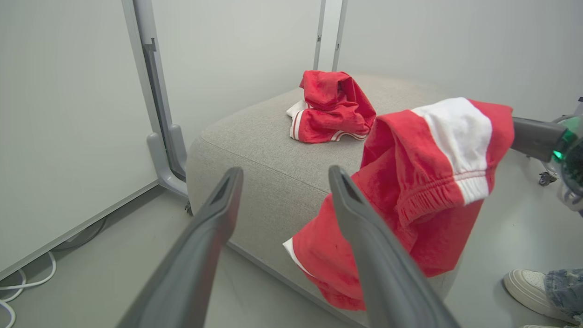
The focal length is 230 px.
What is the distance between the camera and the held garment seen at column 427, row 182?
Answer: Roughly 0.139 m.
How far are the held garment seen at column 427, row 182 and the surface at column 331, row 143 from each other?
Answer: They're about 0.300 m apart.
Please report the distance between the lens and the surface at column 257, row 215.
Answer: The surface at column 257, row 215 sits about 0.428 m away.
Say which is more distant from the camera: the surface at column 389, row 186 or the surface at column 331, row 143.
Answer: That would be the surface at column 331, row 143.
Distance of the surface at column 298, row 130 from the lens?
Answer: 0.432 m, roughly.
Estimate the camera's range to the surface at column 105, row 300.
Answer: Its depth is about 0.514 m.
